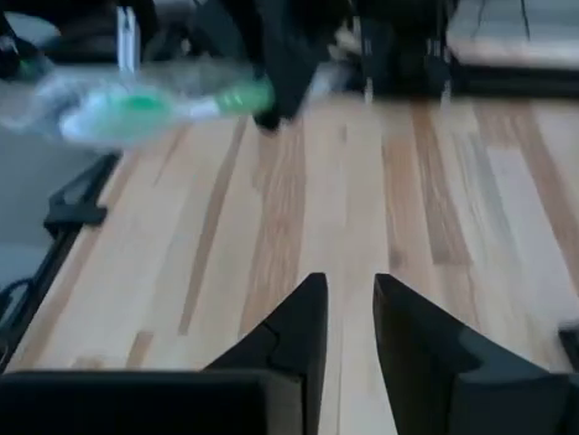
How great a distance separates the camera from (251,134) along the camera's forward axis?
1.727 ft

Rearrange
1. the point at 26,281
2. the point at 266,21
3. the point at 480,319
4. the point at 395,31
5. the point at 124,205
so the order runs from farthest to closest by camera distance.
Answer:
the point at 395,31 → the point at 124,205 → the point at 26,281 → the point at 480,319 → the point at 266,21

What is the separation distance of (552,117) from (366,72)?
26.2 centimetres

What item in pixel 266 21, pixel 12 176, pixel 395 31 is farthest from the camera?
pixel 12 176

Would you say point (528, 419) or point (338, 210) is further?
point (338, 210)

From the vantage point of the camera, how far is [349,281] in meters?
0.38

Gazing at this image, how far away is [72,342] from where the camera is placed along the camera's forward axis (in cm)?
35.1

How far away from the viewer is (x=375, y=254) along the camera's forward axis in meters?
0.40

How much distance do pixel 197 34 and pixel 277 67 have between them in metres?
0.06

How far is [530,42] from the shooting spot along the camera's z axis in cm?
63.7

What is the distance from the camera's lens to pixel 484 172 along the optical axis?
0.46 metres

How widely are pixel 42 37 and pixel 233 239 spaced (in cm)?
50.7

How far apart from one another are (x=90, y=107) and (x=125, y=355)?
0.29m

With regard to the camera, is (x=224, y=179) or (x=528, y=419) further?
(x=224, y=179)

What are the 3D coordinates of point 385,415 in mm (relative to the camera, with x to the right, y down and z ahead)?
(73, 151, 301)

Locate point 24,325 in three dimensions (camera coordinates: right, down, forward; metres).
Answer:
(-0.234, 0.095, 0.364)

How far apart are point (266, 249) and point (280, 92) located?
0.795ft

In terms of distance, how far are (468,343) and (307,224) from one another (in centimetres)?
36.1

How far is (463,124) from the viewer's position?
524mm

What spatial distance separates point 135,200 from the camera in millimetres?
458

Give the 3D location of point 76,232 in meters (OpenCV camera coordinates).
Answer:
(-0.223, 0.016, 0.432)

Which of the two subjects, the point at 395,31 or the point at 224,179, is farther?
the point at 395,31

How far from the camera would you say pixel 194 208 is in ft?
1.46
